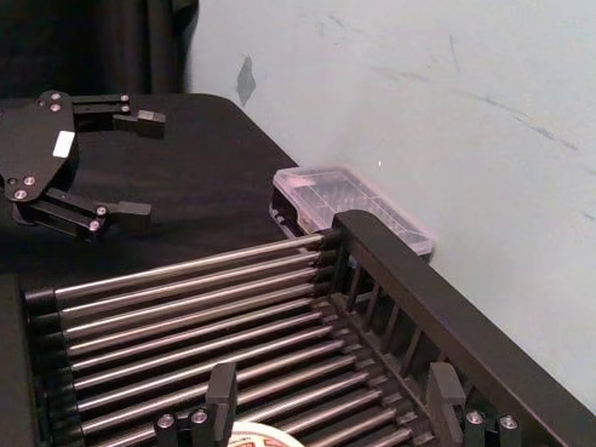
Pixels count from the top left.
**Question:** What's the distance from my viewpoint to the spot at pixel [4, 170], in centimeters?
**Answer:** 27.7 centimeters

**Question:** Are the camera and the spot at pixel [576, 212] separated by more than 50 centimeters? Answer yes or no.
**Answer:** no

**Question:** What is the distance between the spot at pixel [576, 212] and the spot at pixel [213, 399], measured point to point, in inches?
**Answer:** 10.2 inches

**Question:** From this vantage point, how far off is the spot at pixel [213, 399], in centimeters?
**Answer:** 16.0 centimeters

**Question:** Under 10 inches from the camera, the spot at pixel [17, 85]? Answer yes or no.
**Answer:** no

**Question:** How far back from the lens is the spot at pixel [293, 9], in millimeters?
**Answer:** 570 millimeters

